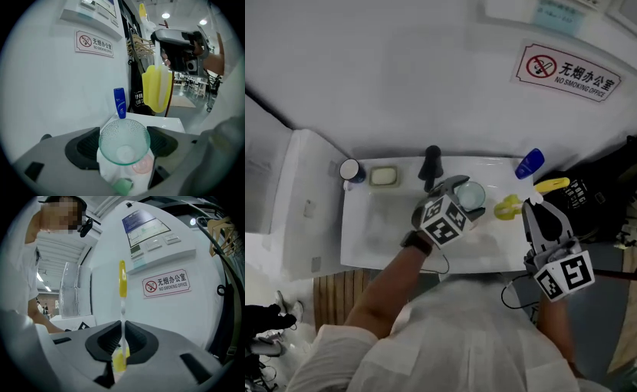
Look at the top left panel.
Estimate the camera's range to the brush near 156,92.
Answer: 9.3 cm
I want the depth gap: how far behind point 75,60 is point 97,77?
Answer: 10.2 cm
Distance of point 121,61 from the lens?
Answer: 42.4 cm
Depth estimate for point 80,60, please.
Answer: 17.5 cm
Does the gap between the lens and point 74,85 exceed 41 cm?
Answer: No
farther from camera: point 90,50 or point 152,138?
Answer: Point 90,50
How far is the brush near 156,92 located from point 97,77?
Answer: 26.5 cm
